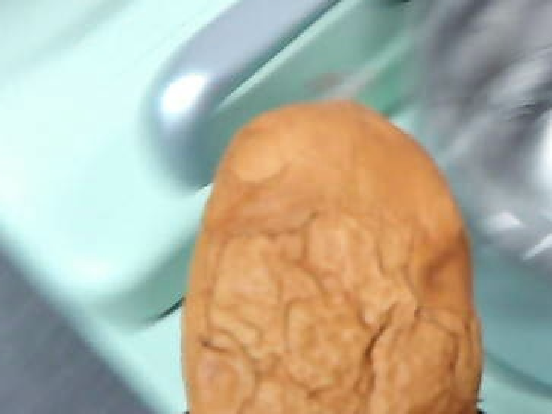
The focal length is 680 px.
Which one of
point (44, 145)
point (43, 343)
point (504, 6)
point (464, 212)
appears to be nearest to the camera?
point (464, 212)

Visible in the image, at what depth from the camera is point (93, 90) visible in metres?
0.272

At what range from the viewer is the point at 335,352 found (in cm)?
9.3

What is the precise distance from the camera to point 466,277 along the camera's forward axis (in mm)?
105

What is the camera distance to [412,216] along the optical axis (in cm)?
10.3

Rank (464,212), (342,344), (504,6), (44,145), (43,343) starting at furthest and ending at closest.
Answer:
1. (43,343)
2. (44,145)
3. (504,6)
4. (464,212)
5. (342,344)

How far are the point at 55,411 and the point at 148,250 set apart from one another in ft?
0.379

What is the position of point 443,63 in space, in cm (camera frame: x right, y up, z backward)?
(5.3, 4.5, -21.8)

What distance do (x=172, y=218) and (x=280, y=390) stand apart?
6.12 inches

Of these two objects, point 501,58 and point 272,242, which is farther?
point 501,58

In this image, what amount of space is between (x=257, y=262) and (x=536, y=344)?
14.1cm

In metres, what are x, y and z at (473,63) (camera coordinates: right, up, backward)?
(0.068, 0.049, -0.236)

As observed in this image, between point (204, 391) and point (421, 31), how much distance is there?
14.3cm

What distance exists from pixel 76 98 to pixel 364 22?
0.368ft

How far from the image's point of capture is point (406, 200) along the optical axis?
0.104 metres

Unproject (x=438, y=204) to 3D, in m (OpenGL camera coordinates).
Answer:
(0.026, 0.000, -0.106)

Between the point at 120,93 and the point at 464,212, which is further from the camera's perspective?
the point at 120,93

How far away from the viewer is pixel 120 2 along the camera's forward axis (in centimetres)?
29.2

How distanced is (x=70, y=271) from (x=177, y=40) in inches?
3.94

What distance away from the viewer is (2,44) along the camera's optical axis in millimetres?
289

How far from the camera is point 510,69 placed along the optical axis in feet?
0.805

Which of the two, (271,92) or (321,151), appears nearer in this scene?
(321,151)

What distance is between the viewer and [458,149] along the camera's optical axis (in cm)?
18.4
